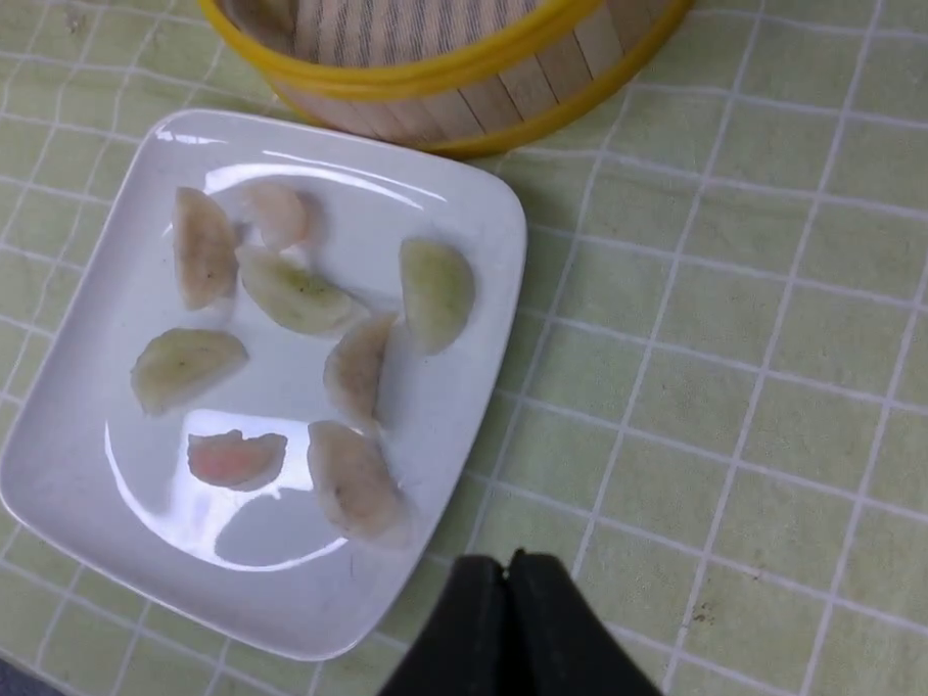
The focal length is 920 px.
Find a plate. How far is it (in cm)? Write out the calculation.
Location: (169, 498)
Opposite edges: (168, 606), (374, 141)
Apparent size = √((374 - 168)² + (606 - 141)²) = 509 px
Physical size ≈ 24.4 cm
Depth = focal length × physical size / apparent size = 920 × 24.4 / 509 = 44.1 cm
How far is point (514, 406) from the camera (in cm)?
41.7
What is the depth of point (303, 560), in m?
0.425
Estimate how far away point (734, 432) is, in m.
0.380
